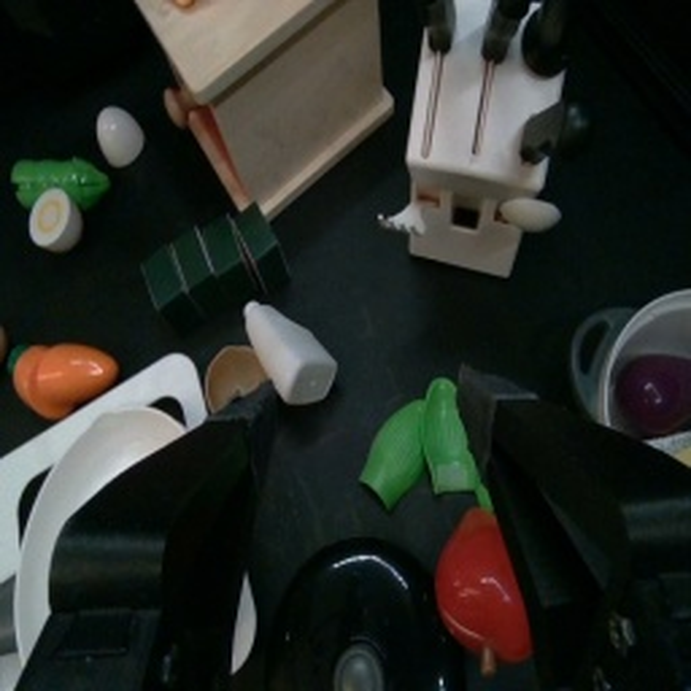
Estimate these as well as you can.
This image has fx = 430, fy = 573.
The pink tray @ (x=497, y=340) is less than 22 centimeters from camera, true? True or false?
not found

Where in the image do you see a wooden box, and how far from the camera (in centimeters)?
(x=271, y=82), 28.9 centimeters

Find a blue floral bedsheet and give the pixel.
can't see any blue floral bedsheet

